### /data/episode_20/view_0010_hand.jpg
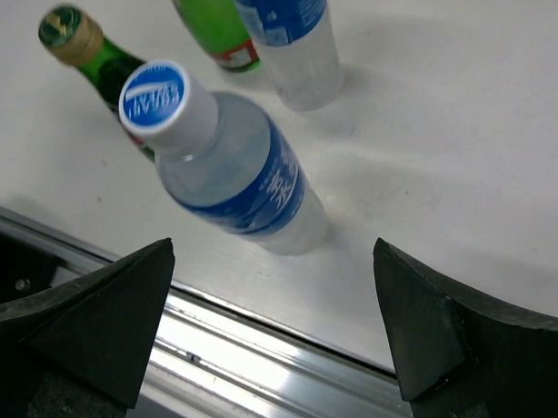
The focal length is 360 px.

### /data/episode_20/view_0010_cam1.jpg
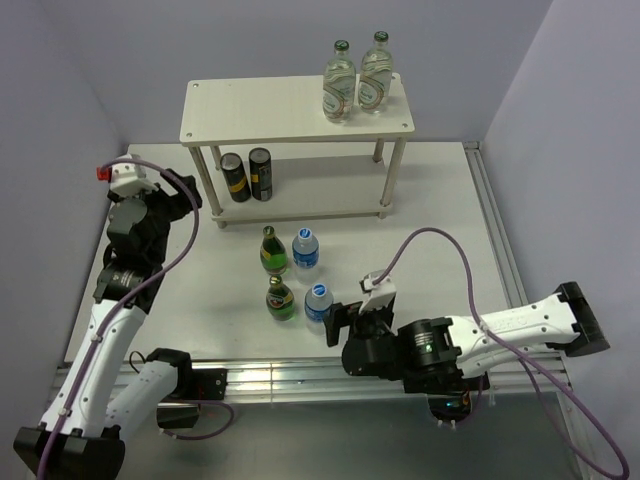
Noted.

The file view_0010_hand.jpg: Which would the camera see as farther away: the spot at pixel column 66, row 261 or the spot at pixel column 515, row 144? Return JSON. {"value": "spot at pixel column 66, row 261"}
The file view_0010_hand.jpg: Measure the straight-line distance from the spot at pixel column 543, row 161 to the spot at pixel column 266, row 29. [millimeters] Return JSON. {"value_mm": 232}
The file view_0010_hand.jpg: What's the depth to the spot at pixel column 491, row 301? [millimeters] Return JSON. {"value_mm": 85}
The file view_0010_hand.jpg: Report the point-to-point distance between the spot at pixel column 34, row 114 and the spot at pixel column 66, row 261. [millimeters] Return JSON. {"value_mm": 199}
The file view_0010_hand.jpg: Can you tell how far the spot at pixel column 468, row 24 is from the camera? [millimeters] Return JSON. {"value_mm": 314}
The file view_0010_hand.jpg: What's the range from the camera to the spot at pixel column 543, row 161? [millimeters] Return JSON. {"value_mm": 272}
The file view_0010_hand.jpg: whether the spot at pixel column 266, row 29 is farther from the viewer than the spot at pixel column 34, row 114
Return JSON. {"value": false}
